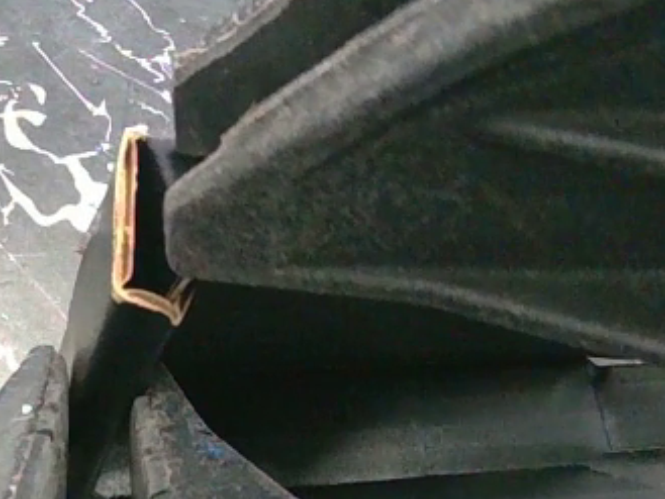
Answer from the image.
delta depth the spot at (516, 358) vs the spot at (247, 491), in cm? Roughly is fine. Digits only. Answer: 11
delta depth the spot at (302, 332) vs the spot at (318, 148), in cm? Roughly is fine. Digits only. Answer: 7
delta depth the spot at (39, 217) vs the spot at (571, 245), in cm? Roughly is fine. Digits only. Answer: 10
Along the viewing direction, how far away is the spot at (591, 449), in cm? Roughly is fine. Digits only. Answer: 22
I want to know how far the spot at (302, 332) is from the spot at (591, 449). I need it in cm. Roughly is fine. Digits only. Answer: 9
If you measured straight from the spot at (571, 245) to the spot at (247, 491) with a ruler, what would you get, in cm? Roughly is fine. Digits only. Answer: 4
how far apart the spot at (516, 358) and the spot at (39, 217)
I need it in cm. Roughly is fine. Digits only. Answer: 11
